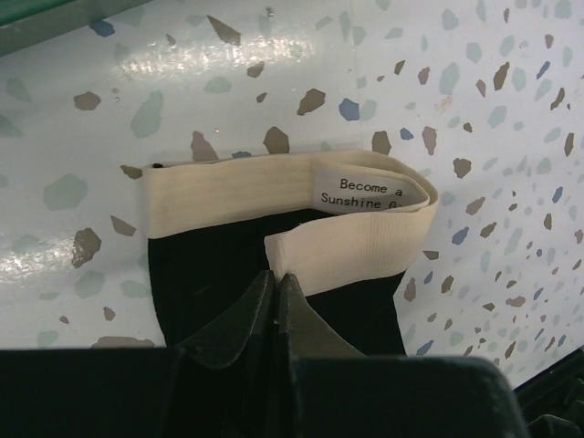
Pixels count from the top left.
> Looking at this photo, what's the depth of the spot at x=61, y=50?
6in
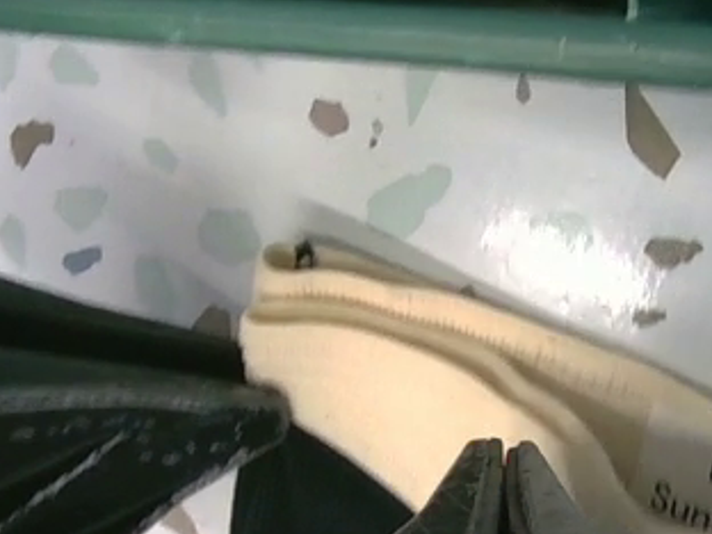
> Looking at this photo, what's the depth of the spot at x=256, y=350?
8in
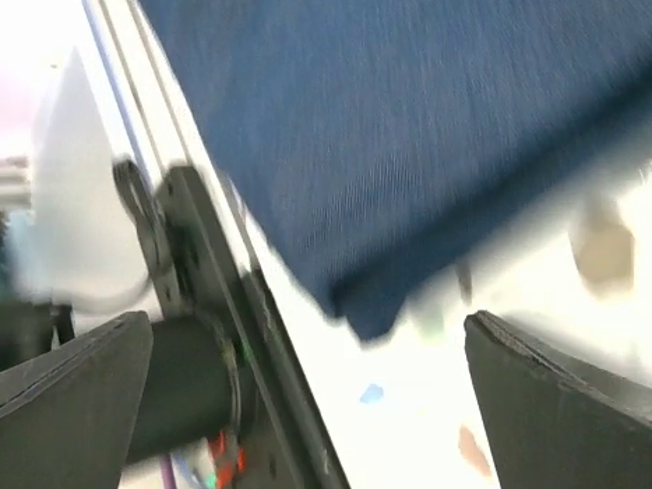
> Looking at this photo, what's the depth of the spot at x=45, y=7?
15in
